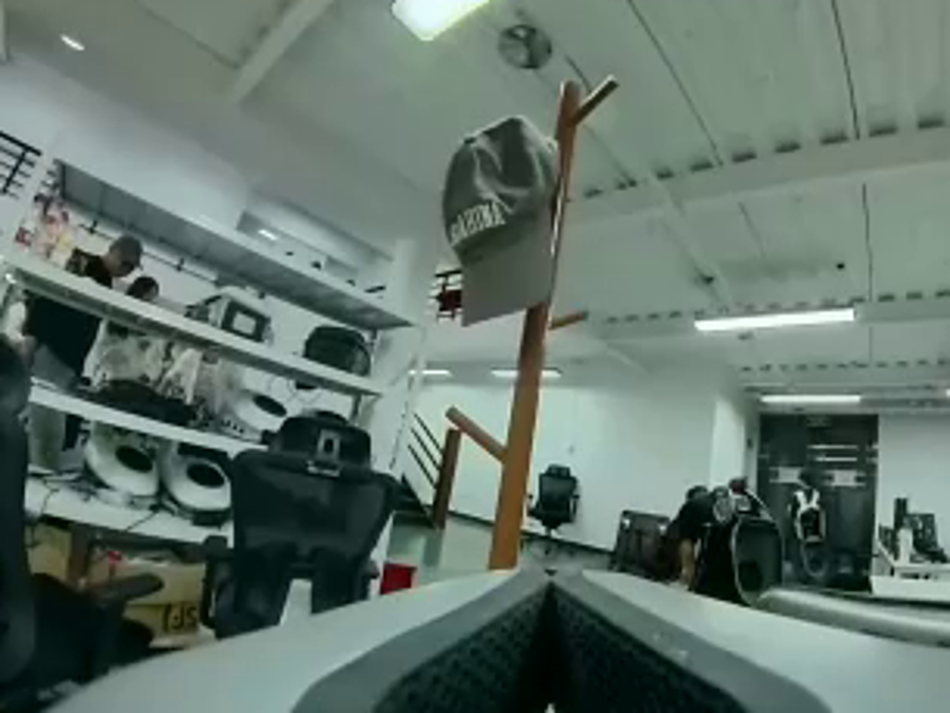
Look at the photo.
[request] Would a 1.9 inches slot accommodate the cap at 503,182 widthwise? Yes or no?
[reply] No.
